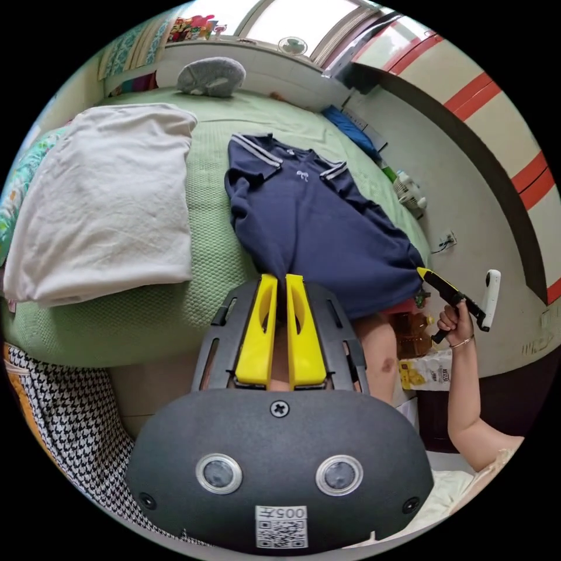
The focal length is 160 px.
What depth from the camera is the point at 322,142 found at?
0.650 m

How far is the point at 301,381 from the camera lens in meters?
0.063

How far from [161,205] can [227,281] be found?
16.3 cm

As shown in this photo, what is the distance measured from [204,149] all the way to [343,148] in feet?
2.751

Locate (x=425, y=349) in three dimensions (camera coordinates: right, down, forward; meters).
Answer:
(1.089, 0.491, 0.914)

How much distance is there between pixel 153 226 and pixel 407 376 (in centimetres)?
168.9

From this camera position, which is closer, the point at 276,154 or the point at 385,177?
the point at 276,154

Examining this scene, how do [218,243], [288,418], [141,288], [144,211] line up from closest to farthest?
[288,418] → [144,211] → [141,288] → [218,243]

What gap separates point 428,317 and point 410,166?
1.155 metres

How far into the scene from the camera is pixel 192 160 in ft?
1.016

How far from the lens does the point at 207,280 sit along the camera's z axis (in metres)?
0.268

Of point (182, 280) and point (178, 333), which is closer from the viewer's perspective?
point (182, 280)

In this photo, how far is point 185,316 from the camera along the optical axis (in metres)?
0.245

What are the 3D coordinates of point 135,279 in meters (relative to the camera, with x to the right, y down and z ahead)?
(-0.165, -0.006, 0.139)

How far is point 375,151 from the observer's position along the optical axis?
3.056 feet

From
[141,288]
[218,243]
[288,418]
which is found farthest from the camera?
[218,243]

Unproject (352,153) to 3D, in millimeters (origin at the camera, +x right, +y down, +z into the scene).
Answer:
(437, -819, 779)

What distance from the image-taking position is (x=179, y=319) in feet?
0.787

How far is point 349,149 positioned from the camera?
80.5cm

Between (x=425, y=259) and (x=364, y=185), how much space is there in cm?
53.1

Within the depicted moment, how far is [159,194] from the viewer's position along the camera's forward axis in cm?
16.4

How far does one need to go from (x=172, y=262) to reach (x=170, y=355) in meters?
0.198

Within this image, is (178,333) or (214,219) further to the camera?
(214,219)
